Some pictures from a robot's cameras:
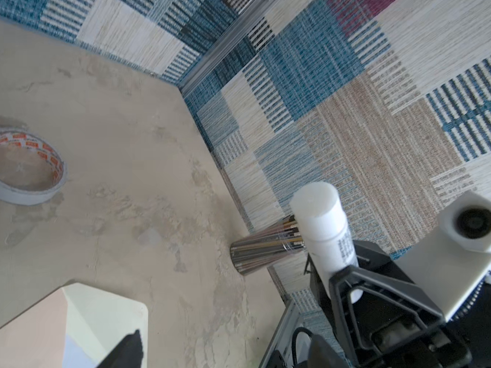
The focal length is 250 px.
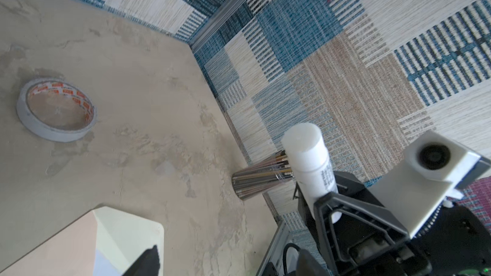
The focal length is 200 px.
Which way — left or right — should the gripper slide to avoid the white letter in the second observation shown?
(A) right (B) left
(A) right

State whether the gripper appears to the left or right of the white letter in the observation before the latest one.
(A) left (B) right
(B) right

